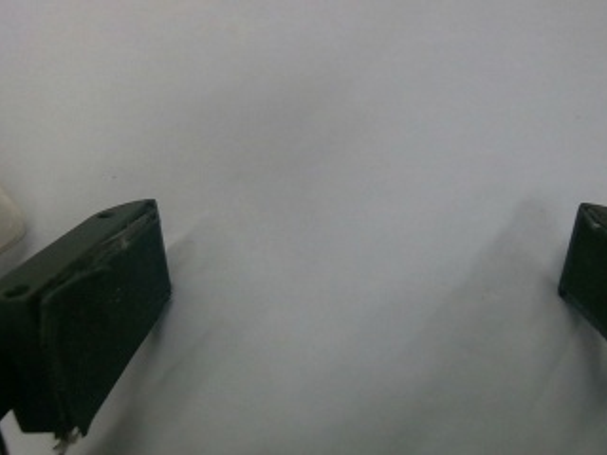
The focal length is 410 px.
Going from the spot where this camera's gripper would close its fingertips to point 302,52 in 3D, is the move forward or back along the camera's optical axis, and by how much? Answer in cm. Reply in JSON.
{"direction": "forward", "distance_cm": 2.1}

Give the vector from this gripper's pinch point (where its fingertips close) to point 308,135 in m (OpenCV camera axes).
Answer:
(-0.012, -0.021, 0.009)

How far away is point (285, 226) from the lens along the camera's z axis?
0.105m

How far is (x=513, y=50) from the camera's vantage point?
0.127m

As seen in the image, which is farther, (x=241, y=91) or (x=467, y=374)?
(x=241, y=91)

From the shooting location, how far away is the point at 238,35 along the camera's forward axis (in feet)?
0.432

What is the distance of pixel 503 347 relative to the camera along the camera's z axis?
0.090 meters

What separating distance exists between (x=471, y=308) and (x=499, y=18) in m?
0.101

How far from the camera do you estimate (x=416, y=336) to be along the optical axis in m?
0.092

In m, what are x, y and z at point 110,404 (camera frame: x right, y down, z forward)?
(-0.040, 0.037, 0.090)

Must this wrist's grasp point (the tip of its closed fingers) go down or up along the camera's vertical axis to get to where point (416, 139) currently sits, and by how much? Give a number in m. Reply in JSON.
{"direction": "up", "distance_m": 0.020}

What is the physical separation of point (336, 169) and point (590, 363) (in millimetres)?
77

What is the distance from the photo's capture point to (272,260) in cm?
10.1

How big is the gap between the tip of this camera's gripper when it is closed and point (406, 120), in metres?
0.032

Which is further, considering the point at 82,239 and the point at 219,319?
the point at 219,319

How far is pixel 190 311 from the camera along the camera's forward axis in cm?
9.7

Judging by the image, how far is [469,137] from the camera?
11.4 centimetres

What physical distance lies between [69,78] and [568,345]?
6.00 inches

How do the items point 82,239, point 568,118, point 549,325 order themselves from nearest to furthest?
point 82,239, point 549,325, point 568,118

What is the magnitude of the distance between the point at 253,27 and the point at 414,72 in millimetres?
53

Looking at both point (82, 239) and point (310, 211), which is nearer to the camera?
point (82, 239)

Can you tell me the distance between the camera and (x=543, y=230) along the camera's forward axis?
4.00 inches

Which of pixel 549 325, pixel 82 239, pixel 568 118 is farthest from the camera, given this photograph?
pixel 568 118

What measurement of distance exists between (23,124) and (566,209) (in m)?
0.150

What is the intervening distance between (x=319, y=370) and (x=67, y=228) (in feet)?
0.233

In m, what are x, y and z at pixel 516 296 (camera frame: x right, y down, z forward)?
(0.052, 0.017, 0.095)

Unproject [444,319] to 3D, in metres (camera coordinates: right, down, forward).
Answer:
(0.033, 0.021, 0.094)
